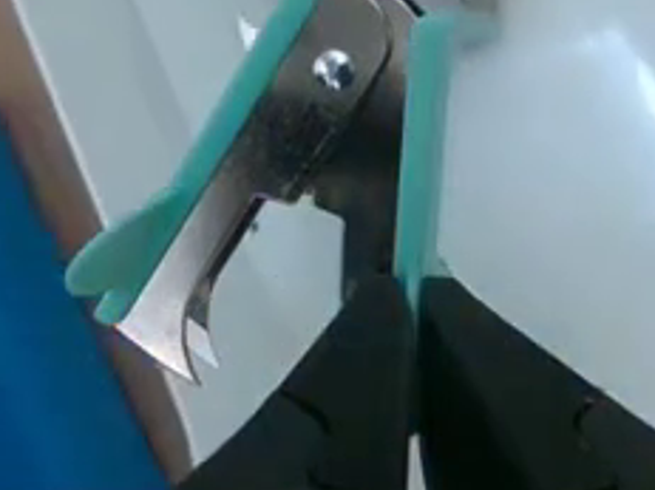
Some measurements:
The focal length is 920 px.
distance from the point at (469,154) to the teal-handled metal staple remover @ (270,168) (inches): 3
lens-to-teal-handled metal staple remover @ (270,168) distance (inches): 5
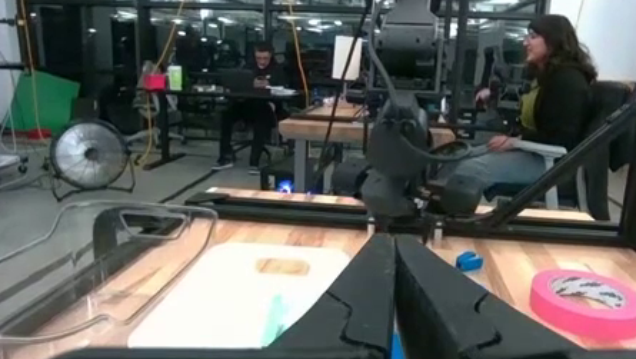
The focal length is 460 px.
distance from the floor fan @ (85,156) to the point at (63,145) (inches): 7
lens-to-point at (22,206) distance (inches): 140
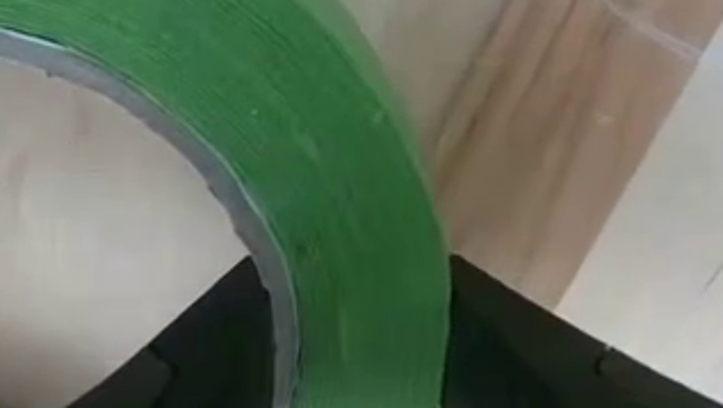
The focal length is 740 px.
distance from the green tape roll @ (12,126) to the point at (642,149) (inches): 4
lens-to-green tape roll @ (12,126) distance (inches): 4
